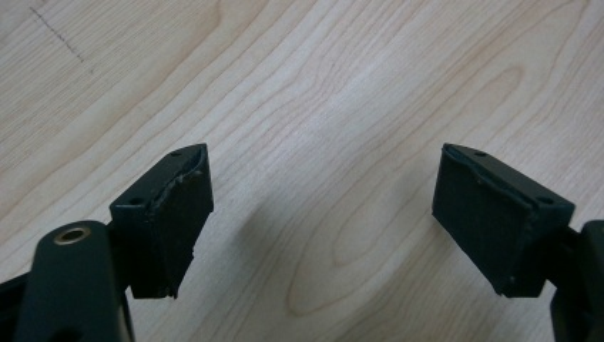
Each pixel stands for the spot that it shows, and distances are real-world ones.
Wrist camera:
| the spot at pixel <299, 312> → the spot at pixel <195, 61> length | 119 millimetres |
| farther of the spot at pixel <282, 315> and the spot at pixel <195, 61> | The spot at pixel <195, 61> |
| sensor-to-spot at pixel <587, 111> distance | 112 millimetres |
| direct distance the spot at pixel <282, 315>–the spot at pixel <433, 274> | 51 millimetres |
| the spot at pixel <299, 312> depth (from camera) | 101 millimetres |
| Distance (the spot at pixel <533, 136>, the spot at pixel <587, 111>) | 22 millimetres |
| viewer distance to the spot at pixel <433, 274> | 100 millimetres |
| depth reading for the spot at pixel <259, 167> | 122 millimetres |
